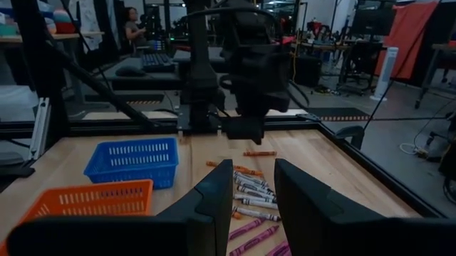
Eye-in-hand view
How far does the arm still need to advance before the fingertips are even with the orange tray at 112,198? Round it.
Roughly 0.20 metres
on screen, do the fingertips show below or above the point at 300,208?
Above
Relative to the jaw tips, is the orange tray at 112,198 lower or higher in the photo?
Lower
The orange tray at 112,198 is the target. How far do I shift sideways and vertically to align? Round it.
Left 0.19 metres, down 0.17 metres
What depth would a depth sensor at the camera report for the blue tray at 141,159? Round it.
Roughly 0.49 metres
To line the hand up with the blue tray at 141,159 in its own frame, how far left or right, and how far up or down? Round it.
Left 0.20 metres, down 0.18 metres
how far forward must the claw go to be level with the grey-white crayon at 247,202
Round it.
Roughly 0.24 metres
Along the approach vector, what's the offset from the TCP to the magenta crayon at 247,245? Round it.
Roughly 0.15 metres
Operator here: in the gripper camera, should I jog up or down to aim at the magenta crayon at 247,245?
Down
